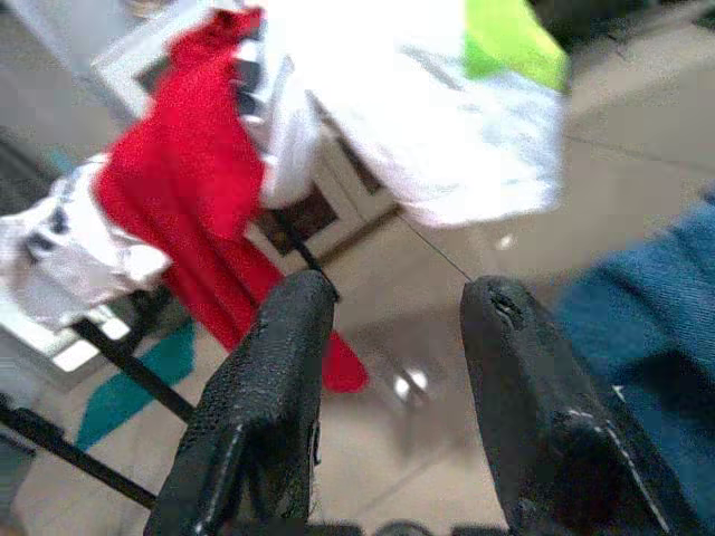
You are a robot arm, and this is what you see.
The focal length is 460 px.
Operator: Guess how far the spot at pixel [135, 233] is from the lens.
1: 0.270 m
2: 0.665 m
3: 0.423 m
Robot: 3
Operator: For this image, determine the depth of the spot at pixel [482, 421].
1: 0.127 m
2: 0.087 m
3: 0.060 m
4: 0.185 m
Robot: 2
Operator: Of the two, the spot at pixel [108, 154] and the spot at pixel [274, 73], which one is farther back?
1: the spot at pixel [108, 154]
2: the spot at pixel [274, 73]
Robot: 1
